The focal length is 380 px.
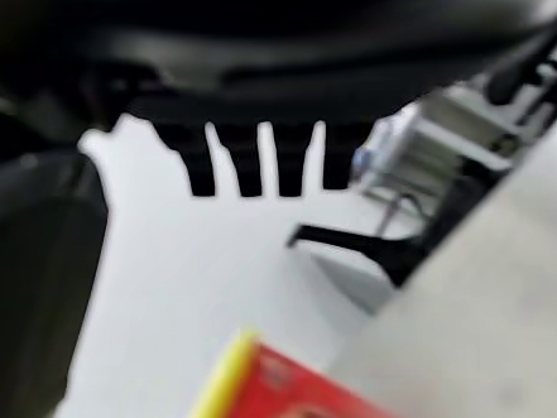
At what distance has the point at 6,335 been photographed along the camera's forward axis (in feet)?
0.198

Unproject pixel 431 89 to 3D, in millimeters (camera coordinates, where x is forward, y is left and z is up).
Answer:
(64, -26, 20)

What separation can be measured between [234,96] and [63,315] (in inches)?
1.99

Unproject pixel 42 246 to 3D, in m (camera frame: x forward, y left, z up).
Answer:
(0.061, 0.038, -0.006)

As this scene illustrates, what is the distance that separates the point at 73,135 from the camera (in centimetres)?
6.6

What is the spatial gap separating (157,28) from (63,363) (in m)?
0.066

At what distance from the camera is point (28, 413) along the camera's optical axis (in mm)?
70

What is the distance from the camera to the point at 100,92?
2.46 inches

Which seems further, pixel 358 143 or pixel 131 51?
pixel 358 143

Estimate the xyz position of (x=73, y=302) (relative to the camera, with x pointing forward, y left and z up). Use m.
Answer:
(0.072, 0.039, -0.018)

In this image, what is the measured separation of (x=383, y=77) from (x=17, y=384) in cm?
8.0

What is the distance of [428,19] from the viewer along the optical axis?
0.172 ft

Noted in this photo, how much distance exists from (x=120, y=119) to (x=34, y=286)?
33mm

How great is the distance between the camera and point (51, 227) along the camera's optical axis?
62 mm

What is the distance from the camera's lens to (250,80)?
0.061 metres

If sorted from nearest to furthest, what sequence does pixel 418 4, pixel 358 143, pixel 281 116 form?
pixel 418 4 < pixel 281 116 < pixel 358 143

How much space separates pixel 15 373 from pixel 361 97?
2.96 inches

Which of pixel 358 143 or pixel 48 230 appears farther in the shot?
pixel 358 143

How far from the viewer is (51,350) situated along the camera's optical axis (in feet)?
0.232

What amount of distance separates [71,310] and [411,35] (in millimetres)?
75

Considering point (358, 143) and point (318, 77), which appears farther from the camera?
point (358, 143)

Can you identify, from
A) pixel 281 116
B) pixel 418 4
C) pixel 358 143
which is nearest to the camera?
pixel 418 4

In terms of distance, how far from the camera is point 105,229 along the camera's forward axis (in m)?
0.075
